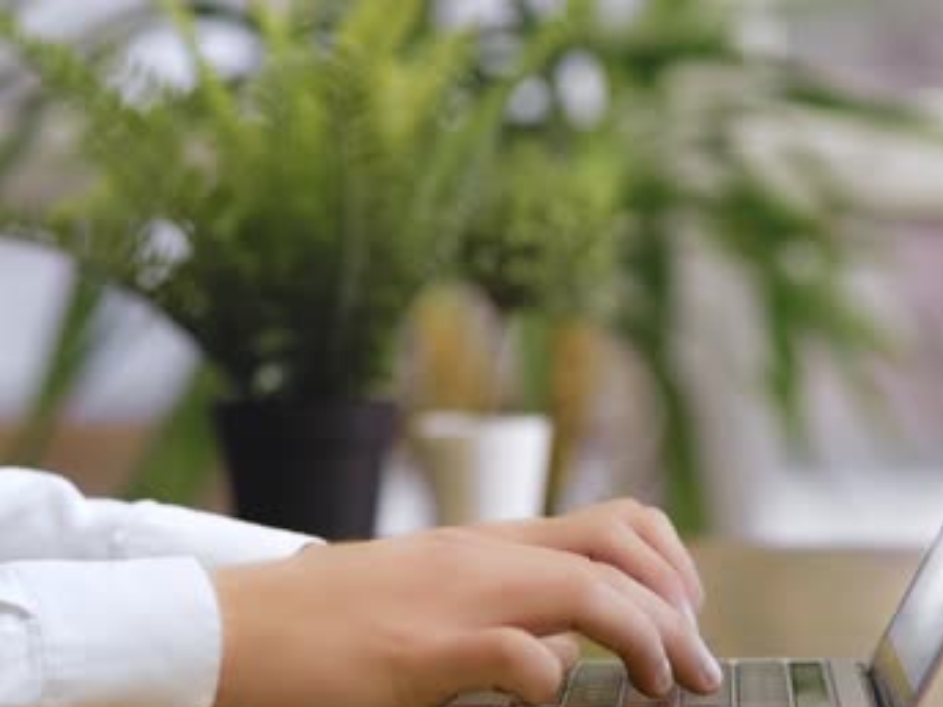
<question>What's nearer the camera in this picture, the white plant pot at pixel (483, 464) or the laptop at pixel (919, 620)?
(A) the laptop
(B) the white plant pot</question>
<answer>A</answer>
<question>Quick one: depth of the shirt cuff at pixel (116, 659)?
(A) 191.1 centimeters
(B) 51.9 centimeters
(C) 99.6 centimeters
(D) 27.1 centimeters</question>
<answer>C</answer>
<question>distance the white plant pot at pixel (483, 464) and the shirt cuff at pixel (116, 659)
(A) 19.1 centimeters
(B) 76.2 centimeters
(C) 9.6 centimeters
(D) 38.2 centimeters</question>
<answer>B</answer>
